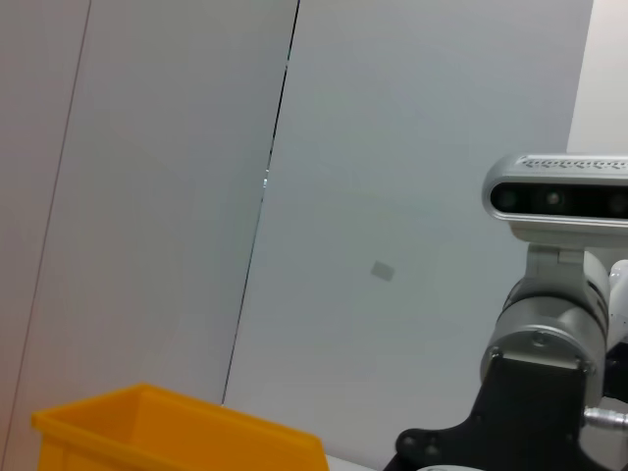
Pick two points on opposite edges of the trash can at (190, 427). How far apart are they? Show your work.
True size ≈ 20.0 cm
Endpoints: (32, 427), (287, 427)
Apparent size = 287 - 32 = 255 px
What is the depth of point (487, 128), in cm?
79.3
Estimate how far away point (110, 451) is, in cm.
41.8
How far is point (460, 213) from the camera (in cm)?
79.8
